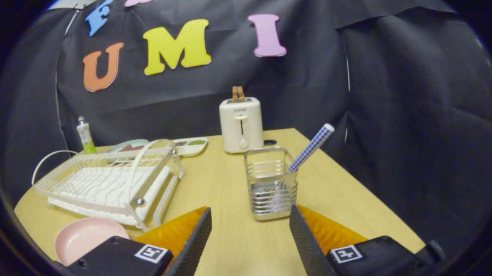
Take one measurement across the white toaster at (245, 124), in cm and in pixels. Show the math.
Real span ≈ 11.9 cm
Opposite edges: (221, 127), (261, 123)
Span in pixels = sqrt((261 - 221)^2 + (127 - 123)^2) = 40 px
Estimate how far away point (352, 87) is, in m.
0.80
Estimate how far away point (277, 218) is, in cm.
25.1
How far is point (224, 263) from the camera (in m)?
0.17
